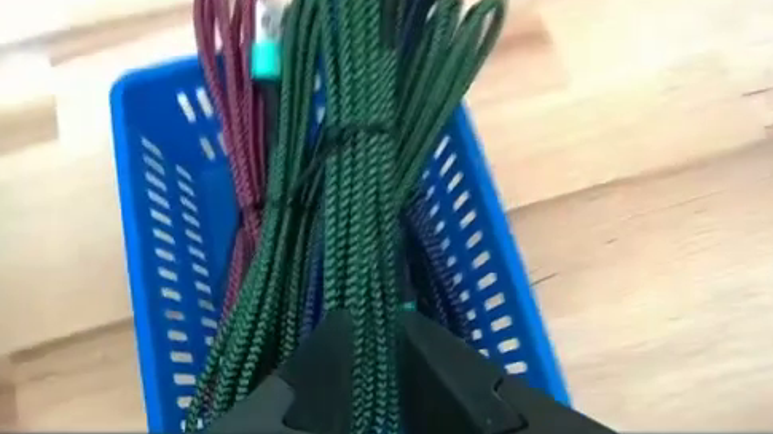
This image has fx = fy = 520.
[INFO] the blue basket @ (160, 273) sideways distance from gripper: 6.5 centimeters left
[INFO] the blue basket @ (160, 273) offset from the gripper tips along pointing direction: 5.7 centimeters
